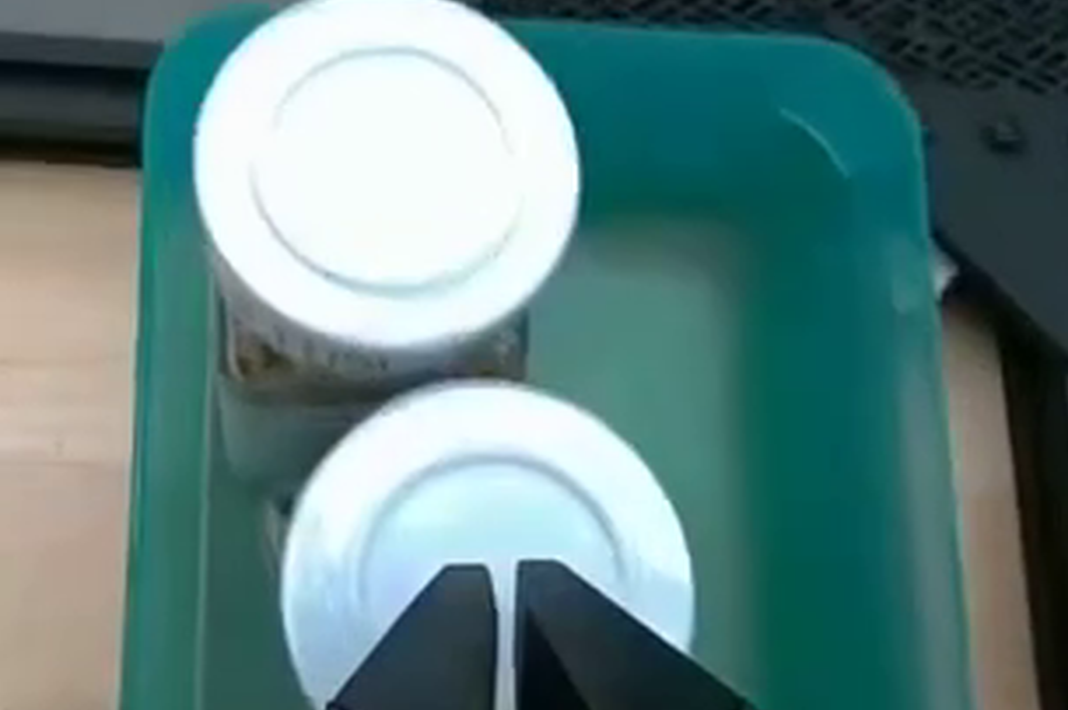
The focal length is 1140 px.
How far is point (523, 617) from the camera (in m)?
0.093
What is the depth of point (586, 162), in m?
0.225
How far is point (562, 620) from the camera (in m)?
0.089
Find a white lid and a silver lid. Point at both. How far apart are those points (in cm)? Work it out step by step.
White lid: at (477, 473), depth ≈ 12.2 cm
Silver lid: at (386, 138), depth ≈ 13.1 cm
Difference across the image ≈ 3.9 cm
Depth difference = 13.1 - 12.2 = 0.9 cm
Total distance = sqrt(difference across the image^2 + depth difference^2) = sqrt(3.9^2 + 0.9^2) = 4.0 cm
